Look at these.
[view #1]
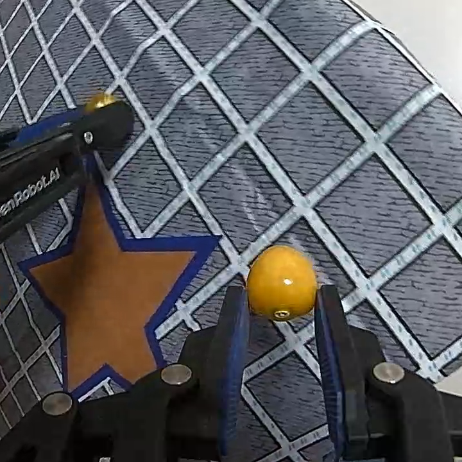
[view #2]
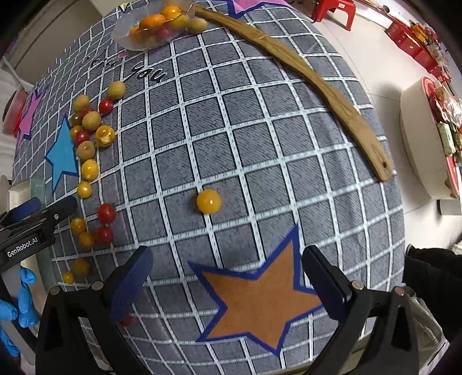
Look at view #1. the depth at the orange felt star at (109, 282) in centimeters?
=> 20
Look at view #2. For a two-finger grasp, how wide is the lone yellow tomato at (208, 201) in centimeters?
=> 2
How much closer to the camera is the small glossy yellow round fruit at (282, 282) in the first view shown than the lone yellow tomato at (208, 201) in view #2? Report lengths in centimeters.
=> 3
